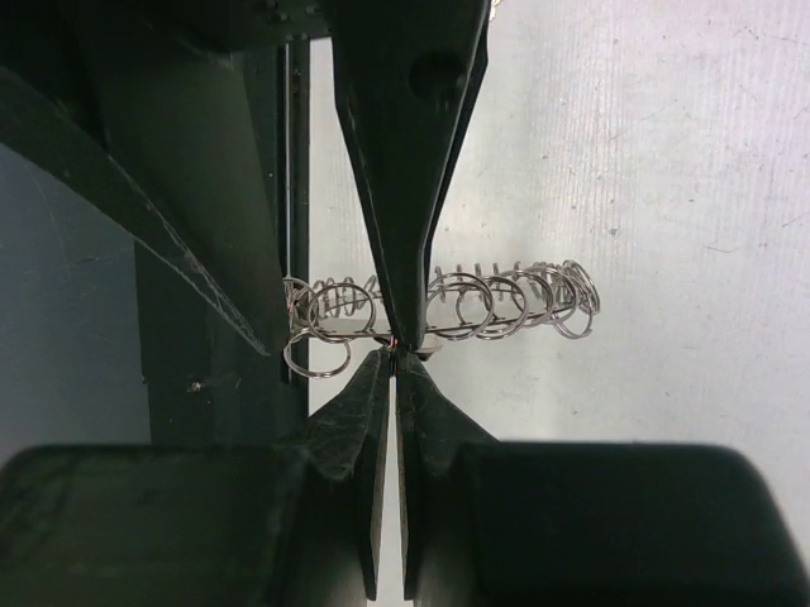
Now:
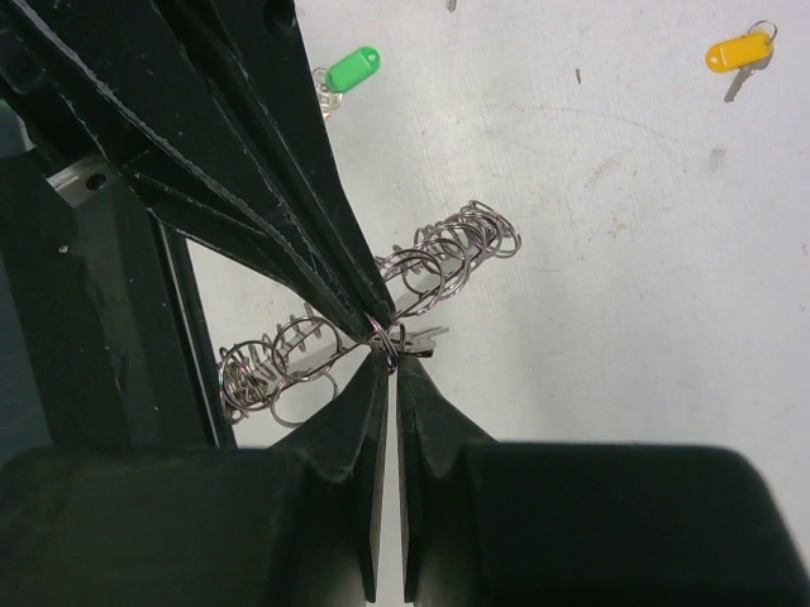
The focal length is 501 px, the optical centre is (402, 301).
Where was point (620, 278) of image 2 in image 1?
[807, 283]
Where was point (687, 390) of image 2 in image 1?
out of view
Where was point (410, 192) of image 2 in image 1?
[577, 113]
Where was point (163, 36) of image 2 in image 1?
moved
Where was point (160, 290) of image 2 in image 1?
[270, 157]
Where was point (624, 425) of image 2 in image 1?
[745, 453]
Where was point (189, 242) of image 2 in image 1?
[312, 112]
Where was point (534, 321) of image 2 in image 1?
[677, 304]
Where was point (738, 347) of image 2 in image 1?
out of view
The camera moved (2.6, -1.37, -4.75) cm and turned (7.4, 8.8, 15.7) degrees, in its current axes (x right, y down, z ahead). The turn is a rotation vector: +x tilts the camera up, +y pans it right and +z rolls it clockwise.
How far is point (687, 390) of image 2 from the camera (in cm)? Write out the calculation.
Match in image 1: out of view, so can't triangulate
Depth by eye ≈ 40.8 cm
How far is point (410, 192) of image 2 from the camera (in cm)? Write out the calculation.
Match in image 1: (577, 113)
Lens distortion: small
Without the rotation = (577, 113) rotated by (-7.4, -8.8, -15.7) degrees = (446, 161)
Disparity in x = 446 - 410 = 36 px
Pixels from centre = 446 - 402 = 44 px
Depth = (focal length × move right - pixels from centre × move ahead) / disparity = (501 × 2.6 - 44 × (-4.75)) / 36 = (1302.6 - (-209)) / 36 = 1511.6 / 36 = 42.0 cm
